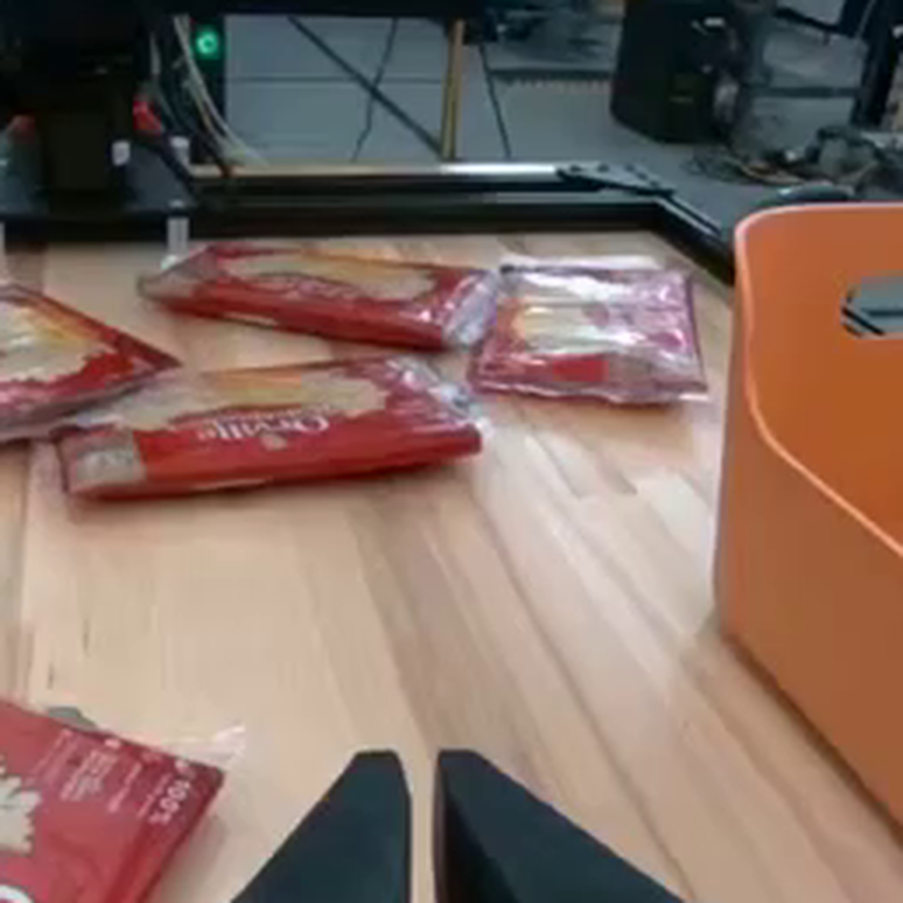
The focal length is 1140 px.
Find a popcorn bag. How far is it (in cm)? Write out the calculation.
Location: (334, 295)
Opposite edges: (153, 274), (486, 314)
Span in the image = √((486 - 153)² + (314 - 274)²) = 335 px
Real span ≈ 17.6 cm
Depth = focal length · real span / span in the image = 1140 · 17.6 / 335 = 59.9 cm
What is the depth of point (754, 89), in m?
4.84
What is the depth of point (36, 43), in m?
0.62
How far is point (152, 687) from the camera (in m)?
0.33
